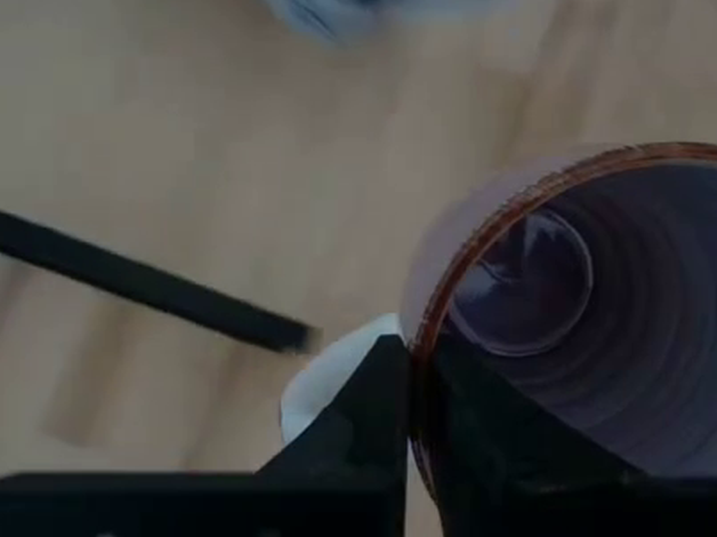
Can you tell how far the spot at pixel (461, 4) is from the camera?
about 443 mm

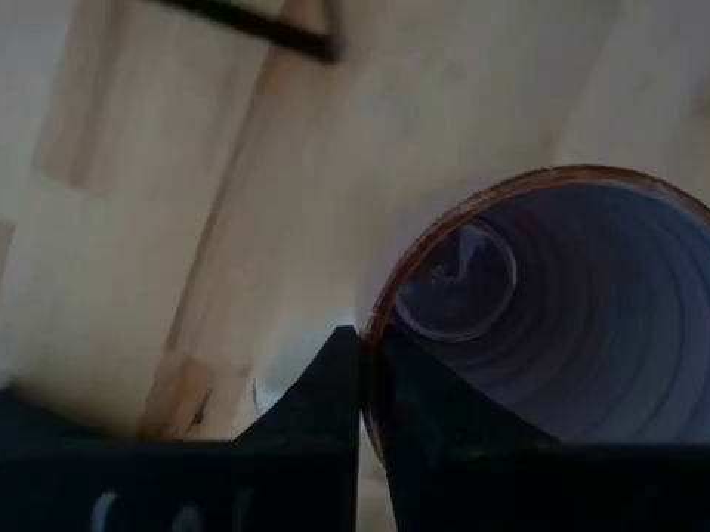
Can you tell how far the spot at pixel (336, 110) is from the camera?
about 223 mm

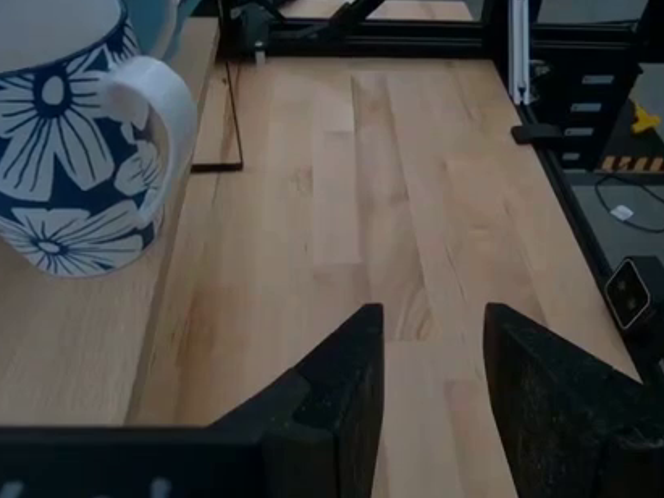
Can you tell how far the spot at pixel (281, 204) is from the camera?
about 502 mm

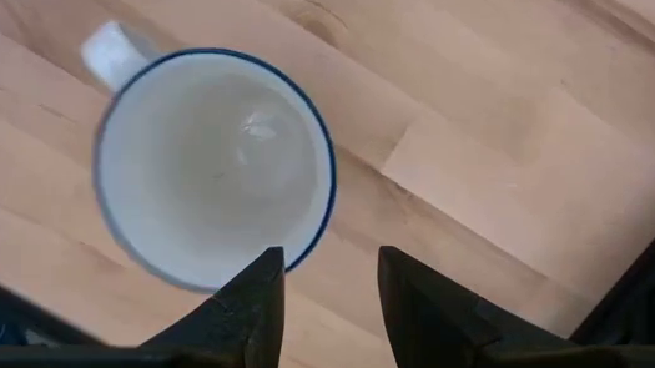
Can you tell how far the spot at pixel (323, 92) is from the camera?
about 239 mm

